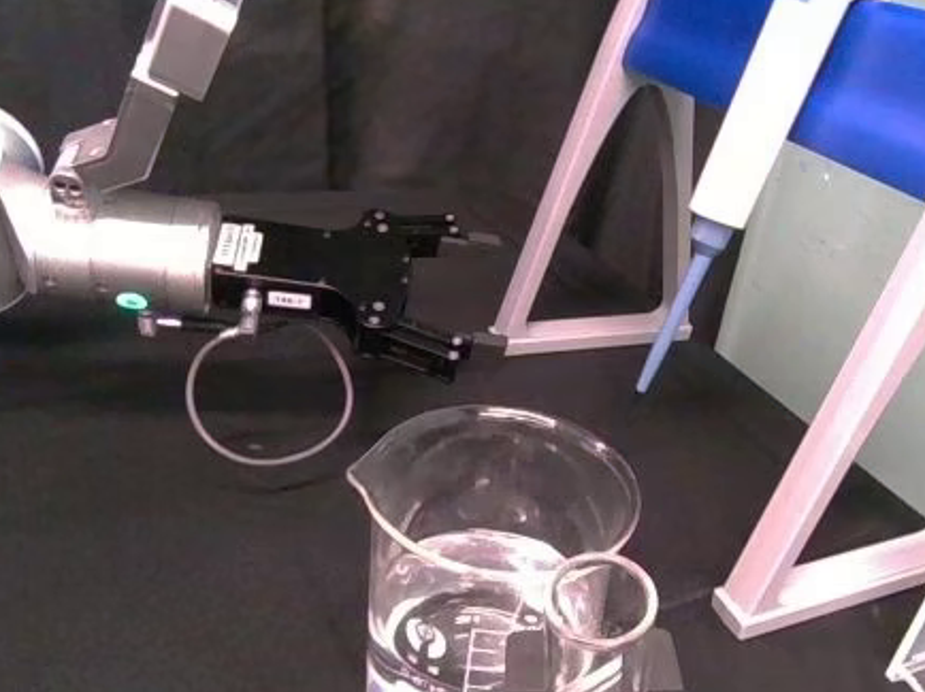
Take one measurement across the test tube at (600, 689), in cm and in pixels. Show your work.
Physical size ≈ 1.6 cm
Endpoints: (550, 689), (646, 689)
Apparent size = 646 - 550 = 96 px
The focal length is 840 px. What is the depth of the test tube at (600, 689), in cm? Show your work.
Distance from the camera = focal length · physical size / apparent size = 840 · 1.6 / 96 = 14.0 cm
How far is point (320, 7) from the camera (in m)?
0.759
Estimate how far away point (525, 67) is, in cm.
85.5
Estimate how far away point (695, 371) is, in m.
0.629
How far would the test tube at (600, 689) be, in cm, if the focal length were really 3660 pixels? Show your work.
Distance from the camera = focal length · physical size / apparent size = 3660 · 1.6 / 96 = 61.0 cm
